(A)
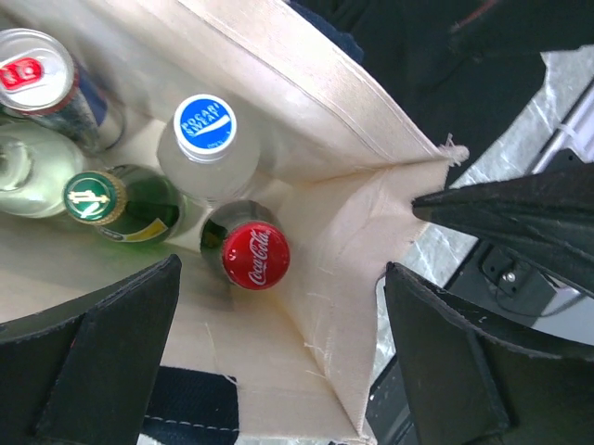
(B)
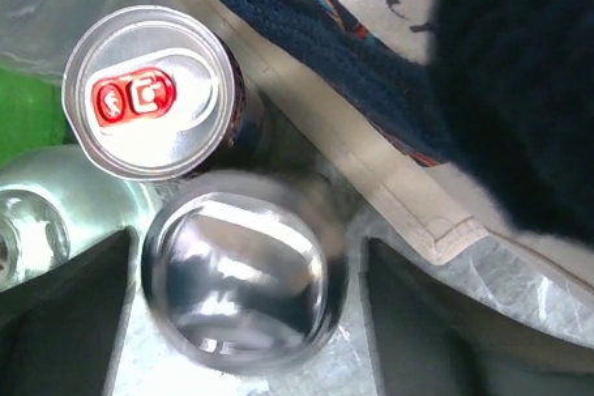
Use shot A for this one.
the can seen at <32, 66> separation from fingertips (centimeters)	21
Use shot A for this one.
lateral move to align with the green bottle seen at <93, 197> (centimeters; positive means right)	-10
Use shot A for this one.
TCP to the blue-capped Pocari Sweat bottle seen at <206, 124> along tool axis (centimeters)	7
